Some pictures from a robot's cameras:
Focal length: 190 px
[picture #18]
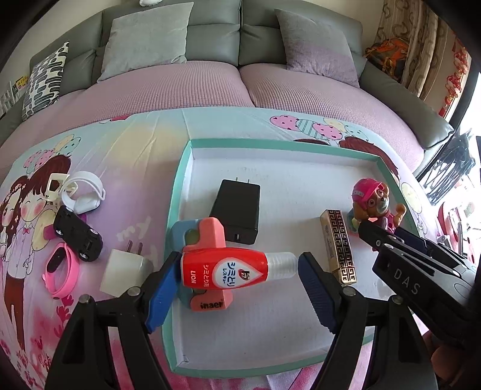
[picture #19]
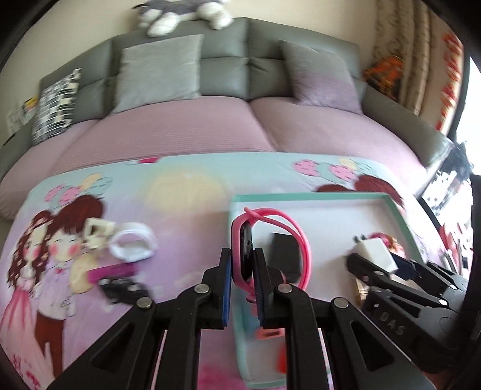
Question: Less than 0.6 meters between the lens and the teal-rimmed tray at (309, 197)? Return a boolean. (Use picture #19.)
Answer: True

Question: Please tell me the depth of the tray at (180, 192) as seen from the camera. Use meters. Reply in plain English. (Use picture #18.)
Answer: The distance from the camera to the tray at (180, 192) is 0.178 meters.

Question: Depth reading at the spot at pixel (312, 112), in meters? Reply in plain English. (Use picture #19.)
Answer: The distance from the camera to the spot at pixel (312, 112) is 0.611 meters.

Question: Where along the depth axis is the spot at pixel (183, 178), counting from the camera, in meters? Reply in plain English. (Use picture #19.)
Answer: The depth at the spot at pixel (183, 178) is 0.315 meters.

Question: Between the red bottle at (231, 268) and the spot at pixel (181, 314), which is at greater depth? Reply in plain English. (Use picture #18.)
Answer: Seen from the camera, of the red bottle at (231, 268) and the spot at pixel (181, 314) the further one is the spot at pixel (181, 314).

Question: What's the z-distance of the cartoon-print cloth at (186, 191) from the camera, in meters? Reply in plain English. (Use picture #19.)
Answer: The distance between the lens and the cartoon-print cloth at (186, 191) is 0.291 meters.

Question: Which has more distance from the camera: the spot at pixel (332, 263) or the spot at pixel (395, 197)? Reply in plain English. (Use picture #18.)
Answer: Comparing the spot at pixel (395, 197) with the spot at pixel (332, 263), the object at greater depth is the spot at pixel (395, 197).

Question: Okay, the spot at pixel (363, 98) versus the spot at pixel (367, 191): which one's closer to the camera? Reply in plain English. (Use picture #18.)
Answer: Between the spot at pixel (363, 98) and the spot at pixel (367, 191), the one more in the foreground is the spot at pixel (367, 191).

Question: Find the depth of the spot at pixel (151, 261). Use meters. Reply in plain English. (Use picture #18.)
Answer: The z-distance from the camera to the spot at pixel (151, 261) is 0.152 meters.

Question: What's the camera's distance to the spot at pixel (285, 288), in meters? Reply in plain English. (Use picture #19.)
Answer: The spot at pixel (285, 288) sits 0.076 meters from the camera.

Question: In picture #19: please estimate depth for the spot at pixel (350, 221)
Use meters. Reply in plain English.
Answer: Measured from the camera, the spot at pixel (350, 221) is 0.260 meters away.

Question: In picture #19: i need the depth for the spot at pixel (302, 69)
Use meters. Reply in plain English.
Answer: The photo places the spot at pixel (302, 69) at a depth of 0.636 meters.

